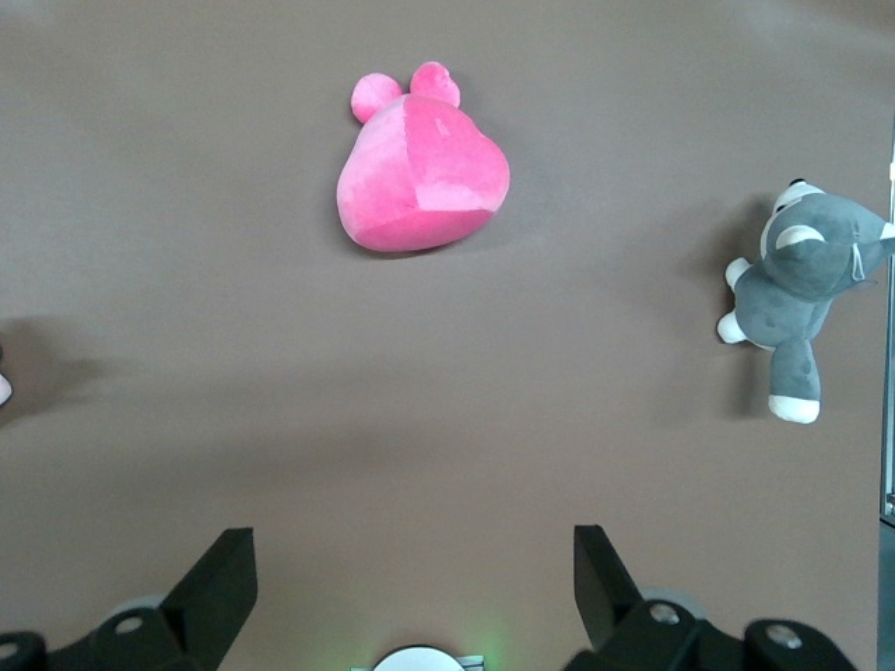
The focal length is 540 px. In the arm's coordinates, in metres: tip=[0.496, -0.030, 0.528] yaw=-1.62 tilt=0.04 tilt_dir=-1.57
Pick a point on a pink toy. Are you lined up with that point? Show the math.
Pink toy: at (424, 181)
Going straight down, the gripper lands at: (420, 337)
Offset right in the image ≈ 0.008 m
Offset up in the image ≈ 0.171 m
Image right, in the arm's axes = (cos(yaw), sin(yaw)) = (cos(-1.62), sin(-1.62)) = (-0.049, -0.999)
Image up, in the arm's axes = (-sin(yaw), cos(yaw)) = (0.999, -0.049)
Move = offset right × image right + offset up × image up = 0.008 × (-0.049, -0.999) + 0.171 × (0.999, -0.049) = (0.170, -0.016) m
Target = tip + move = (0.496, -0.030) + (0.170, -0.016) = (0.666, -0.046) m
Distance to move = √(0.170² + (-0.016)²) = 0.171 m
Lined up (within 0.02 m)? 0.171 ≥ 0.02, so no
